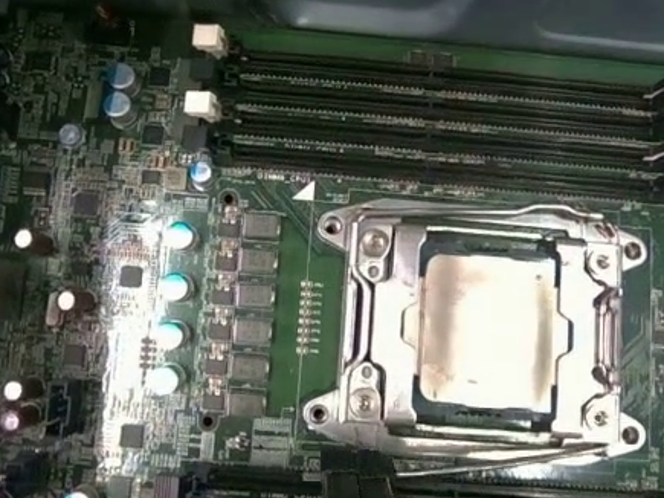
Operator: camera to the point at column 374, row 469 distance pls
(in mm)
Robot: ~155 mm.
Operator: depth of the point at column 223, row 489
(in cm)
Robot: ~17 cm.
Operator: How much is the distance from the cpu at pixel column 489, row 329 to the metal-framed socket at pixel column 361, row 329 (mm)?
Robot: ~38 mm.
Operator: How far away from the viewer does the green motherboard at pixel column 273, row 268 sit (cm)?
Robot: ~18 cm.
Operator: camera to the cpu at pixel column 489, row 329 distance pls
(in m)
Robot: ~0.18 m.
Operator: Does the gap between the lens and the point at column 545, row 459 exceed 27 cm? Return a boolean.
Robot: False
